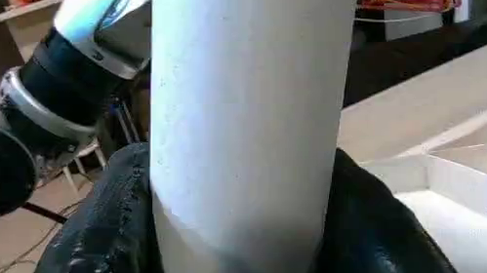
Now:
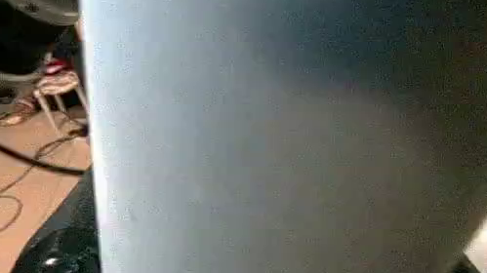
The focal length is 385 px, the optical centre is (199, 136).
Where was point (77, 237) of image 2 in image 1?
on the gripper
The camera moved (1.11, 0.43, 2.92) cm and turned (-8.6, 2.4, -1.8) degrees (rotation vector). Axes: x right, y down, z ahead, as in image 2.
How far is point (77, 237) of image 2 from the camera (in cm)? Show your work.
In image 1: it moves with the camera, so can't triangulate
Depth by eye ≈ 7.2 cm
